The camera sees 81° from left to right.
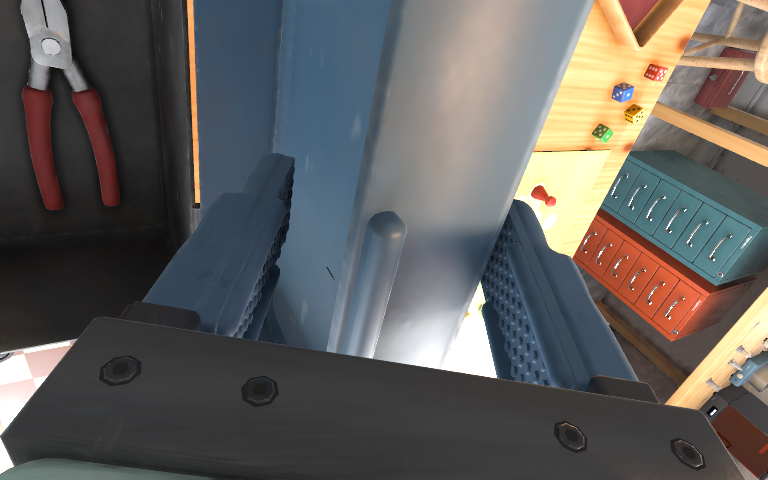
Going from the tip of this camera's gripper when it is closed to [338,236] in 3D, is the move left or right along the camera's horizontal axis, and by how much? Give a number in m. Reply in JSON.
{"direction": "left", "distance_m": 0.026}

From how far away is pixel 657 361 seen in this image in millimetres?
2550

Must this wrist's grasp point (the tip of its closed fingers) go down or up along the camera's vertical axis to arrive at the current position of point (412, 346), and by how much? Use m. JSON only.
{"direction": "down", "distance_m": 0.042}

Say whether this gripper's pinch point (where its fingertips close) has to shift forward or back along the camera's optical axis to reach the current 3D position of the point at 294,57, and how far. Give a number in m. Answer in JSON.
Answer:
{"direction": "forward", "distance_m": 0.107}

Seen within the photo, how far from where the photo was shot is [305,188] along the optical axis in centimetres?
27.1

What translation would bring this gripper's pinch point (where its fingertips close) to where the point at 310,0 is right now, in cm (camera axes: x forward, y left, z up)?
(7.7, 4.0, 11.3)

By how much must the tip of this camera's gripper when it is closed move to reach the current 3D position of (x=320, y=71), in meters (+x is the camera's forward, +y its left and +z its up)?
(0.077, 0.035, 0.077)

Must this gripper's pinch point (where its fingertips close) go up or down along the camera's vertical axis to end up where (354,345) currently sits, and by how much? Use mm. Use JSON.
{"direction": "down", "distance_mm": 36}

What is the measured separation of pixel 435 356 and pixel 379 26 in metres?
0.126

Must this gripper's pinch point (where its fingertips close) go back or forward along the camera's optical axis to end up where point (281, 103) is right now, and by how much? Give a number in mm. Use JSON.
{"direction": "forward", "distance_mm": 130}

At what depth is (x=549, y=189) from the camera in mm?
685

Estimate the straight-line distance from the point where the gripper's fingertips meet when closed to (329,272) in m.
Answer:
0.108

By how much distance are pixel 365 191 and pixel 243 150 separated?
223 mm

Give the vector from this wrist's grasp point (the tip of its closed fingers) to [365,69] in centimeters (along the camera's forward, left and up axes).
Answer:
(3.7, 1.0, 6.3)

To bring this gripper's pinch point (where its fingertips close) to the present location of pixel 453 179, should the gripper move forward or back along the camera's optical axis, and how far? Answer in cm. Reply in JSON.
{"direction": "back", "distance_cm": 4.9}

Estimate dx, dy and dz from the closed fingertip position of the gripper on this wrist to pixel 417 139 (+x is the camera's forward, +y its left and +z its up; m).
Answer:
(-0.061, -0.004, 0.011)

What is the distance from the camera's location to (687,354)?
8.153 feet

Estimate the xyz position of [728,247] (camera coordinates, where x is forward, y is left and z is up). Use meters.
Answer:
(1.726, -1.315, -0.029)

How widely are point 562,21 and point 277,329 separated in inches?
12.47

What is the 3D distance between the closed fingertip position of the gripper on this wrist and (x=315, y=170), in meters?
0.112
